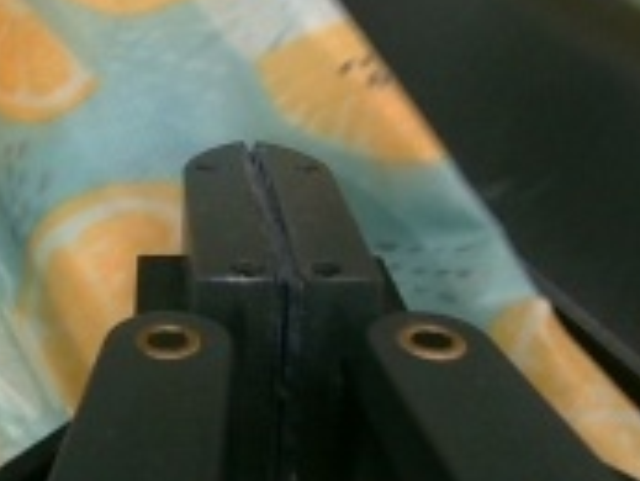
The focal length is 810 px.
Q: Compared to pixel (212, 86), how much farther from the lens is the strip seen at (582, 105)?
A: 22 mm
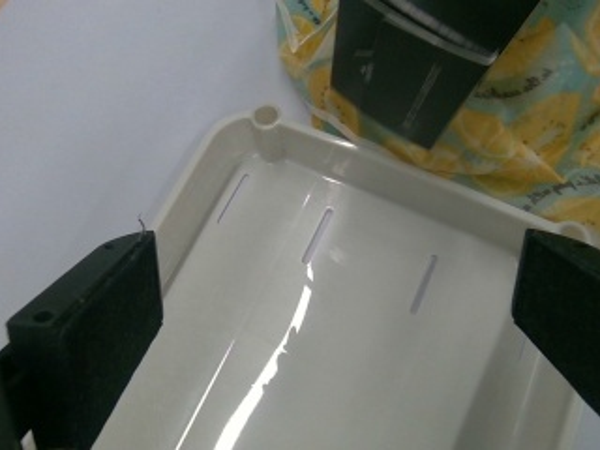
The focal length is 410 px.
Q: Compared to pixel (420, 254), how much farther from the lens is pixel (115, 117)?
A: 44 mm
